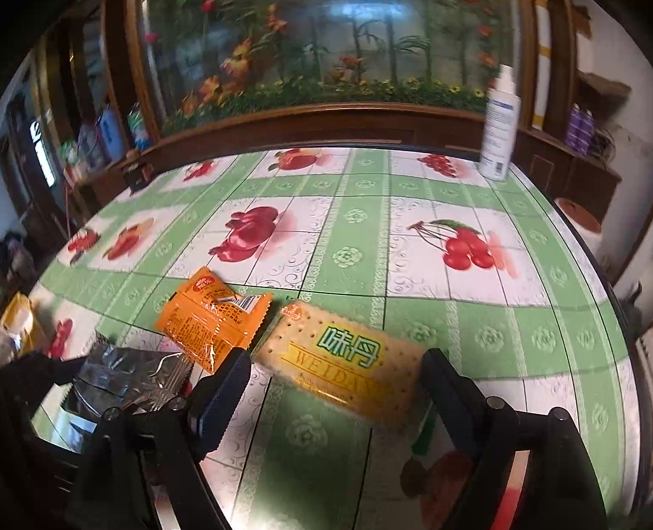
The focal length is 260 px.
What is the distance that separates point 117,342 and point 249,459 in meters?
0.16

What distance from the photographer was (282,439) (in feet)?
0.36

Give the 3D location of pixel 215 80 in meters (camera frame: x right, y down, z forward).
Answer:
(-0.503, -0.843, 0.860)

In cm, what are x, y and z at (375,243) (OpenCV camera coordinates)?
(4.1, -1.8, 21.2)

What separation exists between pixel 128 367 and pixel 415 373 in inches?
7.69

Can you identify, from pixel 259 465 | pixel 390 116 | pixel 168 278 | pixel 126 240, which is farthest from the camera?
pixel 390 116

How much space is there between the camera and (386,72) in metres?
0.82

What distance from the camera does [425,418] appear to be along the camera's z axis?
0.345 ft

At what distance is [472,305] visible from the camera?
156 millimetres

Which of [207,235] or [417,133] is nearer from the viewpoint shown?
[207,235]

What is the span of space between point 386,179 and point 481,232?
134 mm

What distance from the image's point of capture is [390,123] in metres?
0.89

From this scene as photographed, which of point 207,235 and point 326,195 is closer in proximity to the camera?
point 207,235

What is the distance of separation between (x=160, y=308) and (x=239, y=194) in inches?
7.18

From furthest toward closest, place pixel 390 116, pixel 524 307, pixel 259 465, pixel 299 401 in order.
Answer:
pixel 390 116, pixel 524 307, pixel 299 401, pixel 259 465

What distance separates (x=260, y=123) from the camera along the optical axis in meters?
0.96

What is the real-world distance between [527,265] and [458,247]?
70 mm

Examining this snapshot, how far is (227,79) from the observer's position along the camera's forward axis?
863 millimetres

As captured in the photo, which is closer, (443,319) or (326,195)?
(443,319)

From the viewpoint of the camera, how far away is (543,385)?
0.342 ft

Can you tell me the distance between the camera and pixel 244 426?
0.12 meters

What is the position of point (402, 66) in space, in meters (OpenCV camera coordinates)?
(0.300, -0.828, 0.793)

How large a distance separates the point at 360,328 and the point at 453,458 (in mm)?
87
